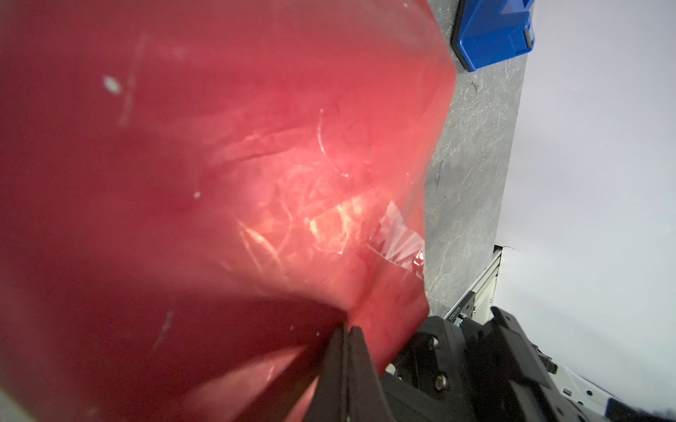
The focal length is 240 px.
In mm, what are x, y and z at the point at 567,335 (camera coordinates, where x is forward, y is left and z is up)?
(606, -575, -306)

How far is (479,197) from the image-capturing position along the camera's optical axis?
0.43 meters

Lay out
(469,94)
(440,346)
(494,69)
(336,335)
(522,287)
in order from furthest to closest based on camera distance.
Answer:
(522,287)
(494,69)
(469,94)
(440,346)
(336,335)

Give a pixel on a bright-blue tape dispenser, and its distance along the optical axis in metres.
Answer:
(494,32), 0.237 metres

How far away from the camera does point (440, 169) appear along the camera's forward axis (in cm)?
30.2

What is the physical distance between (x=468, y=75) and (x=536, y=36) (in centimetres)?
34.3

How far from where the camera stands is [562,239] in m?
0.56

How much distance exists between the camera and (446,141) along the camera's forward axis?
0.30m

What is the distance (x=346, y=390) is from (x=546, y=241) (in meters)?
0.71

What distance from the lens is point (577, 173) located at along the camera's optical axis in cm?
50.7

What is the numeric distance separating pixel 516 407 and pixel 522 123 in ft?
1.96

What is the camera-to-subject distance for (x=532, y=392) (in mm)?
111

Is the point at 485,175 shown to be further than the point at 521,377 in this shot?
Yes

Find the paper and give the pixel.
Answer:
(256, 164)

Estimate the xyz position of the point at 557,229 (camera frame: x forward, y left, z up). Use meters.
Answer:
(0.558, -0.505, -0.047)

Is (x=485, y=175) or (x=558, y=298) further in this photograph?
(x=558, y=298)

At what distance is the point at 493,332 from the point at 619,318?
2.247 feet

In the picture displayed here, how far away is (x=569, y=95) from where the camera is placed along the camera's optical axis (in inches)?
18.95

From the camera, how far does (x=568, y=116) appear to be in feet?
1.61
